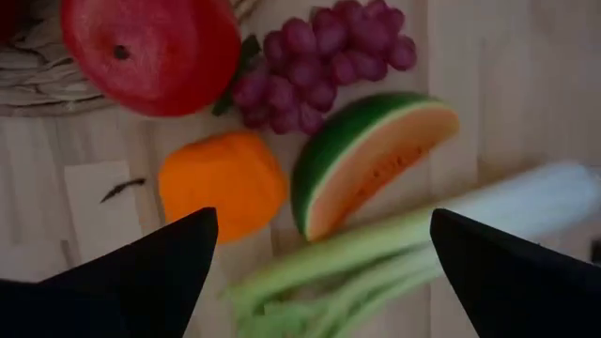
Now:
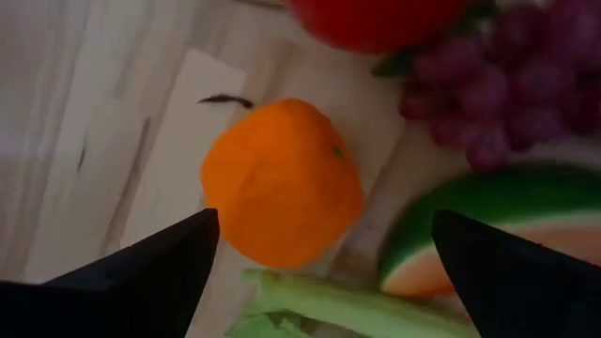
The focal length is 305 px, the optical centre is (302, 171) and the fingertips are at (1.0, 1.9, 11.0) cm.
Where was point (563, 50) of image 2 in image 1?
[303, 51]
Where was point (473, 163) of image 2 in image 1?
[307, 132]
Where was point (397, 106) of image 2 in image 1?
[244, 124]
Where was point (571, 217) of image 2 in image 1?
[369, 131]
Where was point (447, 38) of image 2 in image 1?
[242, 76]
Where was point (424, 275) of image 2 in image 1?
[324, 213]
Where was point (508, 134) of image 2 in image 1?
[312, 106]
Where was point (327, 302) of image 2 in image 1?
[283, 273]
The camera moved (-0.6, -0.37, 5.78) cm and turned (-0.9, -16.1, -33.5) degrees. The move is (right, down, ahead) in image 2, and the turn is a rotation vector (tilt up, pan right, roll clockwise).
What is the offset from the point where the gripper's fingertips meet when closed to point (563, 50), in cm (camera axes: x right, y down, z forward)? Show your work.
Same point in image 1: (303, 51)
Lens distortion: small
With the camera's turn undone = (303, 51) rotated by (0.9, 16.1, 33.5) degrees = (461, 85)
Shift in x = 461 - 563 = -102 px
Pixels from centre = 461 - 302 = 159 px
Depth = (focal length * move right - pixels from centre * move ahead) / shift = (305 * (-0.6) - 159 * 5.78) / (-102) = (-183 - 919.02) / (-102) = -1102.02 / (-102) = 10.8 cm
Right of the camera ≈ 9.4 cm
Down from the camera ≈ -4.4 cm
Offset = (right, down, depth) - fingertips = (9.4, -4.4, 10.8) - (1.0, 1.9, 11.0) = (8.4, -6.3, -0.2) cm
If I closed now, would that point be between the fingertips? no
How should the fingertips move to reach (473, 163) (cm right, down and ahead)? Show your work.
Same point in image 1: (307, 132)
Lens distortion: small
With the camera's turn undone = (307, 132) rotated by (0.9, 16.1, 33.5) degrees = (414, 160)
Shift in x = 414 - 473 = -59 px
Pixels from centre = 414 - 302 = 112 px
Depth = (focal length * move right - pixels from centre * move ahead) / shift = (305 * (-0.6) - 112 * 5.78) / (-59) = (-183 - 647.36) / (-59) = -830.36 / (-59) = 14.1 cm
Right of the camera = (x - centre x) * depth / focal length = (473 - 302) * 14.1 / 305 = 7.9 cm
Down from the camera = (y - centre y) * depth / focal length = (163 - 171) * 14.1 / 305 = -0.4 cm
Offset = (right, down, depth) - fingertips = (7.9, -0.4, 14.1) - (1.0, 1.9, 11.0) = (6.9, -2.3, 3.1) cm
If I closed now, would that point be between the fingertips? no
